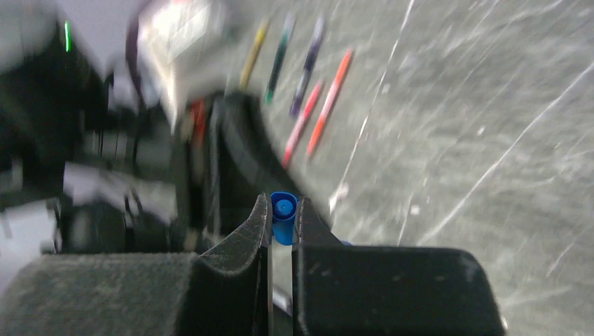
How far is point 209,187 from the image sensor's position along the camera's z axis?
0.19 m

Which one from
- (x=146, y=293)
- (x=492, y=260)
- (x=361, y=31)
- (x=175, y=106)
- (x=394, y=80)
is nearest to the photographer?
(x=146, y=293)

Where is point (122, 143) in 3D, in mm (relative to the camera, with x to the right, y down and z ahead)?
(-118, -15, 198)

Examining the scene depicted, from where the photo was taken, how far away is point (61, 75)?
161 mm

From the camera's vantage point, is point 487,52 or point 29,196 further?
point 487,52

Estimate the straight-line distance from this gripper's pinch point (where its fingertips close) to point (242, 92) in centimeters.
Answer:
9.4

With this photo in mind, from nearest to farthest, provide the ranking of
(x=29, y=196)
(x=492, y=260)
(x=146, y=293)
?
(x=146, y=293) → (x=29, y=196) → (x=492, y=260)

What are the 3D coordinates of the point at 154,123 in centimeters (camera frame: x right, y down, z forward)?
(-10.0, -2.9, 20.4)

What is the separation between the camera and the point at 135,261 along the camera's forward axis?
3.4 cm

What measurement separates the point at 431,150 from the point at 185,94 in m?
0.23

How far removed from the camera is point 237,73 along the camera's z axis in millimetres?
501

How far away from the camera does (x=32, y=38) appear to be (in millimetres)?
144

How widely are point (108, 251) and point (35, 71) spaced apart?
10.23 inches

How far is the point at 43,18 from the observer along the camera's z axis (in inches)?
5.96

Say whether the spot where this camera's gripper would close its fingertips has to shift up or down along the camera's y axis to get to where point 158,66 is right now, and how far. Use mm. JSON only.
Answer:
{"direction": "up", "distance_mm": 70}

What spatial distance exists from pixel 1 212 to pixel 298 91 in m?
0.31

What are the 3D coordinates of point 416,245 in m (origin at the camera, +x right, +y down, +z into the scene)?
(0.104, 0.072, 0.277)

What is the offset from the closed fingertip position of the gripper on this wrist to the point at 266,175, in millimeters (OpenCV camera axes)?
(-18, -13, 49)

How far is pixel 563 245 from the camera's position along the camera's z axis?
0.22 metres

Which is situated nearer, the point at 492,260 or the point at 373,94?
the point at 492,260

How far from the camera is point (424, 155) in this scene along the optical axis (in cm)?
29.8

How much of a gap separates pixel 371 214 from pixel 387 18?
244 millimetres

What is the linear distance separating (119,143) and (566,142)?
336 mm

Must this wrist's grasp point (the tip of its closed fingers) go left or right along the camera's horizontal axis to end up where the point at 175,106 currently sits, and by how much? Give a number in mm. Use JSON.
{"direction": "left", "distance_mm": 64}

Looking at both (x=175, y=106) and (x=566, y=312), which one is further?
(x=566, y=312)

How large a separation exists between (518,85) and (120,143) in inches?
12.98

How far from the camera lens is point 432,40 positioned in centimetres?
33.2
